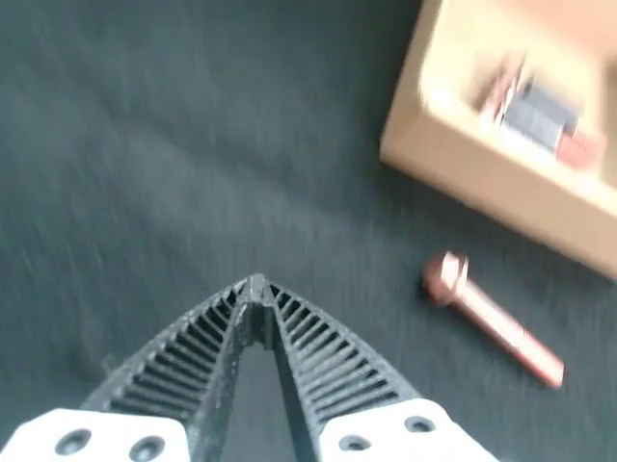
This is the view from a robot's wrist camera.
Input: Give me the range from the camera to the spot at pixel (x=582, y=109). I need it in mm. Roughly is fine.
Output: roughly 243 mm
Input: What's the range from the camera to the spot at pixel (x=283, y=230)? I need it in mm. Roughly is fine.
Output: roughly 171 mm
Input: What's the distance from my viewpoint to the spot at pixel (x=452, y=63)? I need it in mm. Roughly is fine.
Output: roughly 229 mm
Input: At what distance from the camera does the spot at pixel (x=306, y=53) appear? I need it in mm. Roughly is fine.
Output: roughly 208 mm
